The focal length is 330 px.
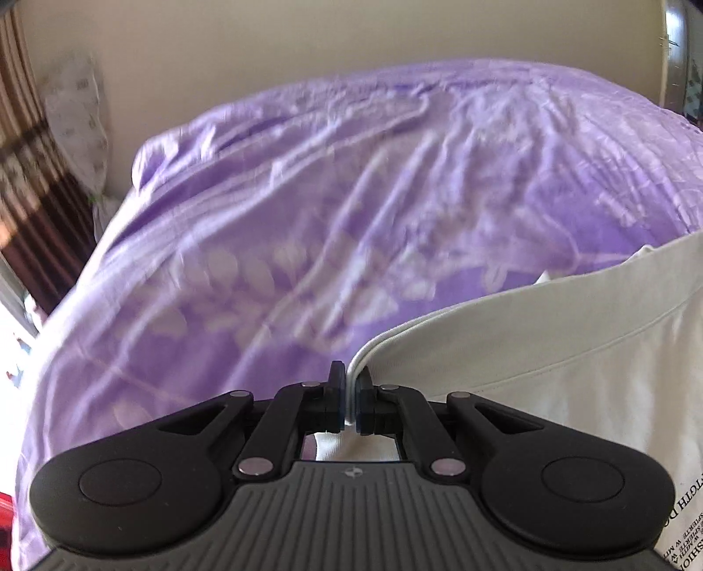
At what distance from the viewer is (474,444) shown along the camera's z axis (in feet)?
0.23

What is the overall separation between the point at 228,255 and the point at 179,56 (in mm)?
1510

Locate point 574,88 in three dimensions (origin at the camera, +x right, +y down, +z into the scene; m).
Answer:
(0.579, -0.534, 0.582)

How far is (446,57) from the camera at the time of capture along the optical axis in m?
1.30

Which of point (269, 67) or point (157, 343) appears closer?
point (157, 343)

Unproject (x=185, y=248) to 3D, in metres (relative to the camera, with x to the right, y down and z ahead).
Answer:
(-0.162, -0.041, 0.279)

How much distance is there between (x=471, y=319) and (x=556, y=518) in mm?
132

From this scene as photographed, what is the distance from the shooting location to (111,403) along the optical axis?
0.18 meters

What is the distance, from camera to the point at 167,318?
236mm

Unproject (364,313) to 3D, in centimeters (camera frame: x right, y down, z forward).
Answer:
(0.7, 1.6, 24.2)

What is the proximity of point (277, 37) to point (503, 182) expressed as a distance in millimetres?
1425

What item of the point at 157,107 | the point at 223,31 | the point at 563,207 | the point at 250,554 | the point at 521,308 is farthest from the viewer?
the point at 157,107

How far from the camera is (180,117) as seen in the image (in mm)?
1276

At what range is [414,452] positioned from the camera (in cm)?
6.6

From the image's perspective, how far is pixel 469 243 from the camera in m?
0.28

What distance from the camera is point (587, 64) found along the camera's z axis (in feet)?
4.23

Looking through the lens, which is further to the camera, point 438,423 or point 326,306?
point 326,306

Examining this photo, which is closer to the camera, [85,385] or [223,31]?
[85,385]

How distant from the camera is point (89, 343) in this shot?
0.21 metres

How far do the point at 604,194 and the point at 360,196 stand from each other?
0.30 metres

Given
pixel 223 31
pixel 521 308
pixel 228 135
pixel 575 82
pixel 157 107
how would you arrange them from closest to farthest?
pixel 521 308 → pixel 228 135 → pixel 575 82 → pixel 223 31 → pixel 157 107

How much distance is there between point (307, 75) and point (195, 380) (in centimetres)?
154.9

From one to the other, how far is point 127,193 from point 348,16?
1.47 m
